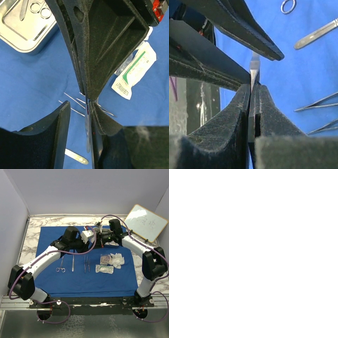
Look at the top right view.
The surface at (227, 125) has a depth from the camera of 0.089 metres.
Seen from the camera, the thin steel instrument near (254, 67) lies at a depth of 0.164 metres.
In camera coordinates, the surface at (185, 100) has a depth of 0.565 metres.
